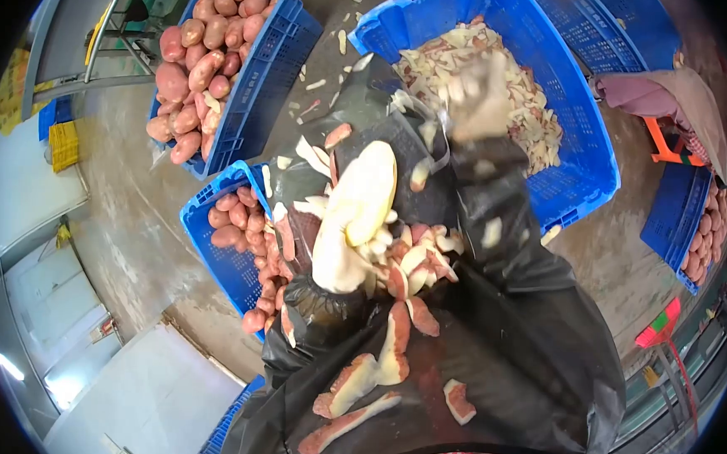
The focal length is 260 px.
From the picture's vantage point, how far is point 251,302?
81.9cm

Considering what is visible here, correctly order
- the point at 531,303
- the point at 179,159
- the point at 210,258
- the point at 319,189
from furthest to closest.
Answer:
1. the point at 210,258
2. the point at 179,159
3. the point at 319,189
4. the point at 531,303

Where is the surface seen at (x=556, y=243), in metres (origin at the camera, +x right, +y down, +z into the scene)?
(0.668, 0.059, 0.700)

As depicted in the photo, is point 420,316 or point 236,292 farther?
point 236,292

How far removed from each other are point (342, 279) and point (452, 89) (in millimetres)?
247

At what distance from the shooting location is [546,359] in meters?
0.139

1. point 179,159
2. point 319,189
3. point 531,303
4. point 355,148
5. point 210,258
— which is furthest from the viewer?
point 210,258

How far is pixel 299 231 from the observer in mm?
401

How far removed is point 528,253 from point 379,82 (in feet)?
1.020

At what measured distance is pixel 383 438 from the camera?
0.151 m

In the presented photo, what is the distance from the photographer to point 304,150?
384mm

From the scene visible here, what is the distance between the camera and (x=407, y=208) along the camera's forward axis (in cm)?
32.8

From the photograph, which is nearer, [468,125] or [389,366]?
[389,366]

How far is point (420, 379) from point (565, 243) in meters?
0.806

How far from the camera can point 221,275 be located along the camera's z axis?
0.766 m

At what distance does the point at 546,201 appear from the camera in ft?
1.623

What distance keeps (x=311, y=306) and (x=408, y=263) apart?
0.136m

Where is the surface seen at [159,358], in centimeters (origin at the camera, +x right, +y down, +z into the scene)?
(-167.0, 107.8, 136.9)

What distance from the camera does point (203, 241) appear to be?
74.4 centimetres

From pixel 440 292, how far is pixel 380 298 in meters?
0.101

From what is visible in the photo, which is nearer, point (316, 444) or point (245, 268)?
point (316, 444)

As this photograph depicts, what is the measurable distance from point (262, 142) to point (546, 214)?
0.871 m

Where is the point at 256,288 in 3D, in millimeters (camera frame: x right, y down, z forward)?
(-393, 226, 860)
